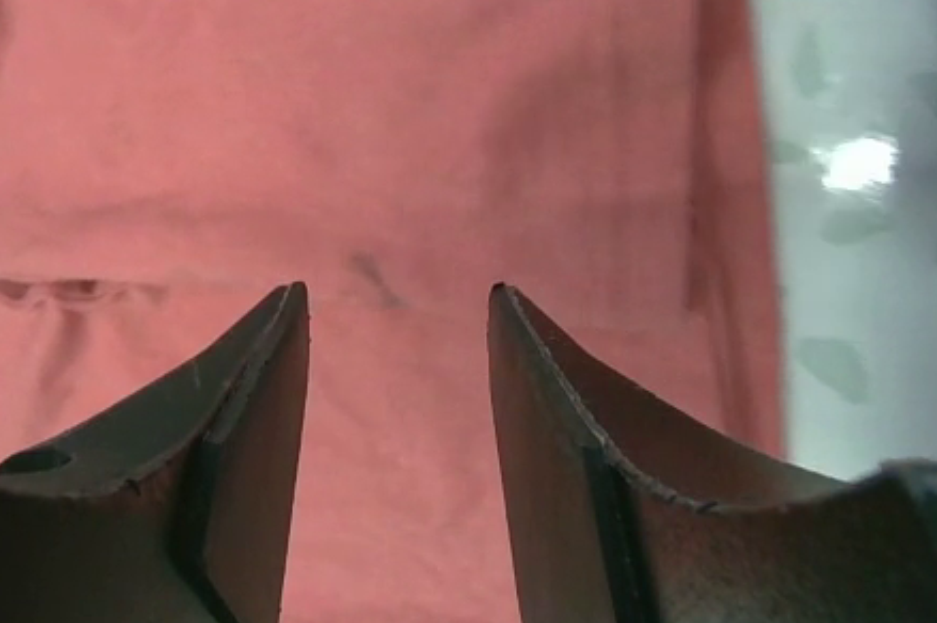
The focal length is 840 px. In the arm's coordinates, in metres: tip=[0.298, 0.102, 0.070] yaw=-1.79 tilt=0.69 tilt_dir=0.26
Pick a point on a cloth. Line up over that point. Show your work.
Cloth: at (408, 50)
Going straight down, the gripper lands at: (488, 210)
Offset right in the picture ~ -0.020 m
Offset up in the picture ~ 0.038 m
Picture right, in the arm's axes = (cos(yaw), sin(yaw)) = (cos(-1.79), sin(-1.79)) = (-0.217, -0.976)
Picture up, in the arm's axes = (-sin(yaw), cos(yaw)) = (0.976, -0.217)
Move = offset right * picture right + offset up * picture up = -0.020 * (-0.217, -0.976) + 0.038 * (0.976, -0.217) = (0.041, 0.011) m
Target = tip + move = (0.298, 0.102) + (0.041, 0.011) = (0.339, 0.113) m
Length of the move = sqrt(0.041**2 + 0.011**2) = 0.042 m
Lined up to begin with (within 0.02 m)? 0.042 >= 0.02, so no
